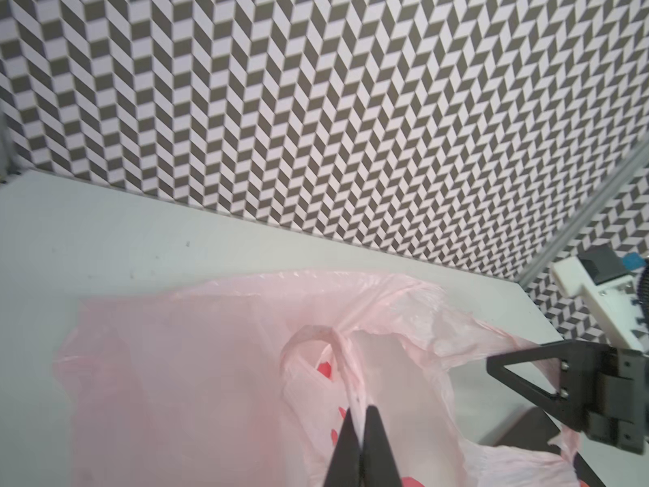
### Depth order question: does pixel (306, 52) come after the bag located at (188, 380) going away from the camera? Reply YES or NO.
YES

### Is pixel (445, 230) less than 1m out from the lens? Reply YES or NO.
YES

### Estimate depth: pixel (153, 398).
Depth: 0.287m.

### How far from the camera would you say pixel (169, 207) is?
That's 0.504m.

